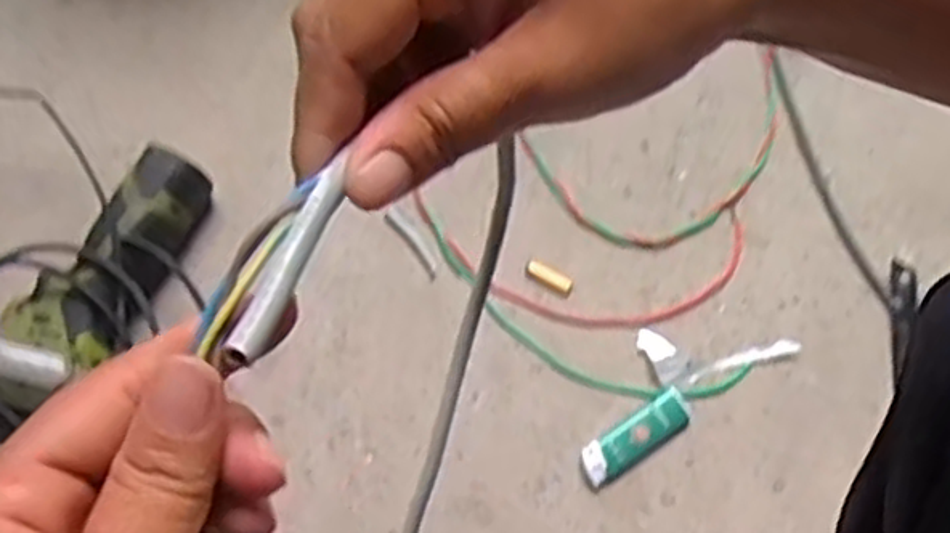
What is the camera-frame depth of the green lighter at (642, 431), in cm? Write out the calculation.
Opposite edges: (584, 473), (686, 402)
Real span parallel to the image plane: about 8.1 cm
Span in the image = sqrt((686 - 584)^2 + (473 - 402)^2) = 124 px
Focal length: about 980 px
Depth = focal length * real span / span in the image = 980 * 8.1 / 124 = 64.0 cm
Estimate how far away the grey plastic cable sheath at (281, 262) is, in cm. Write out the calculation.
Opposite edges: (349, 151), (235, 368)
Real span parallel to the image plane: about 5.8 cm
Span in the image = sqrt((349 - 235)^2 + (368 - 151)^2) = 245 px
Depth = focal length * real span / span in the image = 980 * 5.8 / 245 = 23.2 cm
